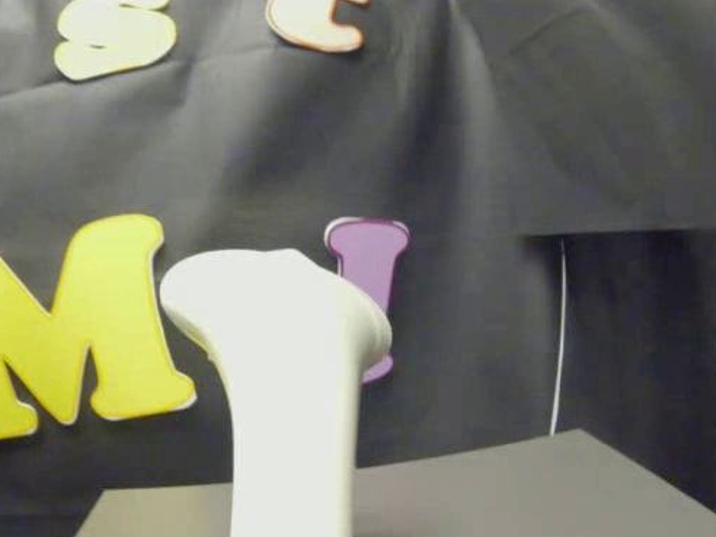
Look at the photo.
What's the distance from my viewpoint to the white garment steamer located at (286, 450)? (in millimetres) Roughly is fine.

115

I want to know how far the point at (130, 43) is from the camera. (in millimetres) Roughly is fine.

574

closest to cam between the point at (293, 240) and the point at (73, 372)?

point at (73, 372)

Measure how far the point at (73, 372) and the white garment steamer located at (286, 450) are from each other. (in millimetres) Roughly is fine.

548

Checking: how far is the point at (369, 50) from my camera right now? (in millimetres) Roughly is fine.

688

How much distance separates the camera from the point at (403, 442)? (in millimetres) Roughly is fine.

752

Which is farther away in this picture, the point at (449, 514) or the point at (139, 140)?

point at (139, 140)

